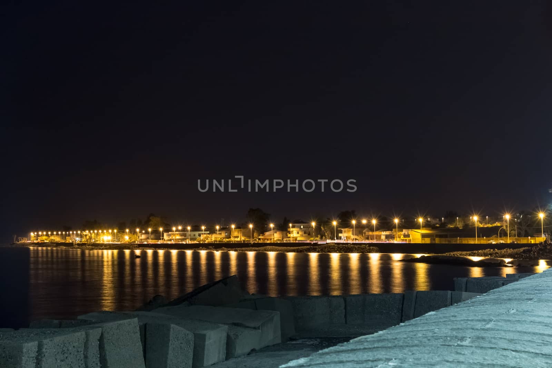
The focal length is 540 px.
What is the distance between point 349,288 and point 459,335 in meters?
31.6

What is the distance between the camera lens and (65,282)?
44.7 m

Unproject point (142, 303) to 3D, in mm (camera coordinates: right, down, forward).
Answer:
(-6738, 6034, 27469)

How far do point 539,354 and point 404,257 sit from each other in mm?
78161

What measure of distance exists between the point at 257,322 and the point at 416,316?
3783 millimetres

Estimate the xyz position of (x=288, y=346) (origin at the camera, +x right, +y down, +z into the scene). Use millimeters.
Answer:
(216, 2791, 9359)

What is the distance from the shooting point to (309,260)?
73.7 meters

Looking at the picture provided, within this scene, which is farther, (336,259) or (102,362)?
(336,259)

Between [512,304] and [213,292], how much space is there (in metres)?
7.84

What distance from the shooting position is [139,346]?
21.5 ft

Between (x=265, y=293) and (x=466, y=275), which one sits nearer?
(x=265, y=293)

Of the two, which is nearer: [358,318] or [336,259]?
[358,318]

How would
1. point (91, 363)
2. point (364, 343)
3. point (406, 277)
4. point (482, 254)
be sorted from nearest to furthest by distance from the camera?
point (364, 343), point (91, 363), point (406, 277), point (482, 254)

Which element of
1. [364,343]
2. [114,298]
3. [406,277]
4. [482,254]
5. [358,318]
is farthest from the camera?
[482,254]

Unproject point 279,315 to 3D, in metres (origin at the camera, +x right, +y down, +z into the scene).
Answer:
(0.07, 2.41, 10.01)

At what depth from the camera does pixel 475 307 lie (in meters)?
5.06

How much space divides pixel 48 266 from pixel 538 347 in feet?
255

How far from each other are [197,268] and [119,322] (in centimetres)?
5265

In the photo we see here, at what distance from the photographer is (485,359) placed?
2.73 meters

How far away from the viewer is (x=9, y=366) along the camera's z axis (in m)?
4.98

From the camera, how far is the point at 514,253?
60219 millimetres

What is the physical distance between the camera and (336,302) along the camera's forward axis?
1146 centimetres

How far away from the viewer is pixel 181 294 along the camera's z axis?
1272 inches
